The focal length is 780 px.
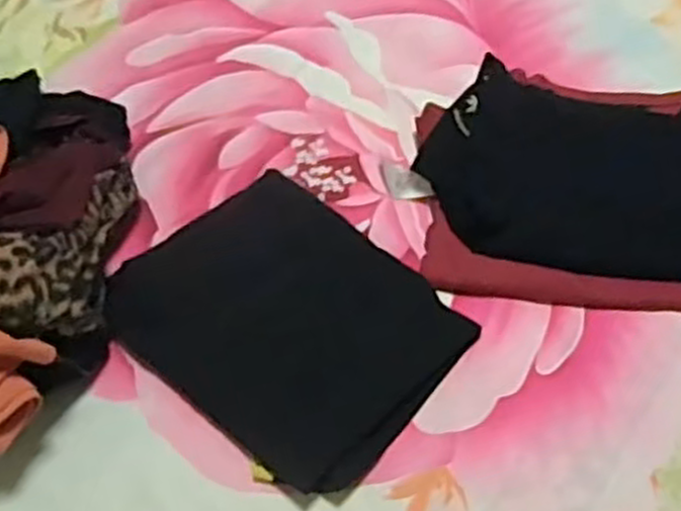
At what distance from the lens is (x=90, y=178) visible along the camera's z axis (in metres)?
0.701

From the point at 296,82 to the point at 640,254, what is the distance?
38.4 centimetres

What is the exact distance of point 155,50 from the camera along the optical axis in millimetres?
880

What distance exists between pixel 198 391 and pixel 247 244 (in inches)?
5.63

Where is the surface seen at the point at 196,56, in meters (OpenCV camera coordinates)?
(-0.137, -0.200, 0.863)

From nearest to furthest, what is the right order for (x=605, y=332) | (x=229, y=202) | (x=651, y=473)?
(x=651, y=473), (x=605, y=332), (x=229, y=202)

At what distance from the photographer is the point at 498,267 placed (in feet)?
2.191

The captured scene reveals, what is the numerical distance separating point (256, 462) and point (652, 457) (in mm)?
305

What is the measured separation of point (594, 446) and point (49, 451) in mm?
419

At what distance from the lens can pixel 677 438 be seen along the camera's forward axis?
22.08 inches

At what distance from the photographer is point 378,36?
2.761ft

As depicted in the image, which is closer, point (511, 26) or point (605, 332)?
point (605, 332)

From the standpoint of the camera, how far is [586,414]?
585 mm

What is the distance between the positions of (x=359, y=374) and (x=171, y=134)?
32.0 centimetres

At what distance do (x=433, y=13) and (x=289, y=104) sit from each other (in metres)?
0.192

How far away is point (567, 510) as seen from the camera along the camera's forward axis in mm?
548

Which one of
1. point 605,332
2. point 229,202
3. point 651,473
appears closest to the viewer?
point 651,473

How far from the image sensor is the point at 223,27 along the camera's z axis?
2.882 feet

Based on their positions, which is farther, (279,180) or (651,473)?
(279,180)

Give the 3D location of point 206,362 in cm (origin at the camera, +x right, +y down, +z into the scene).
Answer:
(-10.4, 9.0, 66.7)

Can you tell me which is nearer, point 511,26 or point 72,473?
point 72,473

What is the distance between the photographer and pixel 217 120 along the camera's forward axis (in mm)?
804

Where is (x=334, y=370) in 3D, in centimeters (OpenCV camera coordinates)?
(-0.2, 9.4, 63.6)
